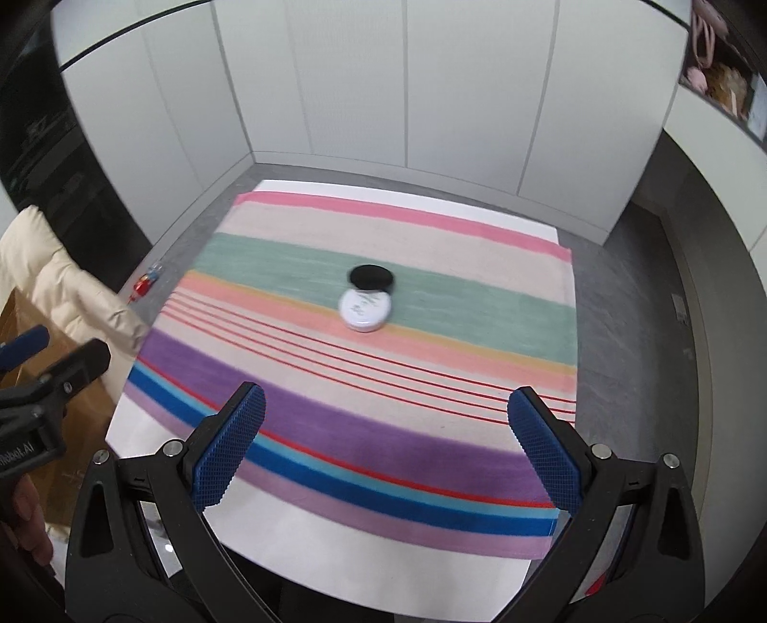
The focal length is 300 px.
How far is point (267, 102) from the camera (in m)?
1.076
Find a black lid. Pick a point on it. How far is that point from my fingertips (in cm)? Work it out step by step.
Where the fingertips would meet: at (387, 384), depth ≈ 12.9 cm
Black lid: at (368, 275), depth ≈ 35.1 cm
Forward = object depth − fingertip depth = 35.1 − 12.9 = 22.2 cm
Right of the fingertips ≈ -2.0 cm
Down from the fingertips ≈ -6.8 cm
Total distance = √(forward² + right² + down²) = √(22.2² + (-2.0)² + (-6.8)²) = 23.3 cm
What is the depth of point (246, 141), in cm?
131.1
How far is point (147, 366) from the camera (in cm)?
30.8
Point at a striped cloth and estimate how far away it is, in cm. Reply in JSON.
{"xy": [384, 433], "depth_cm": 26.9}
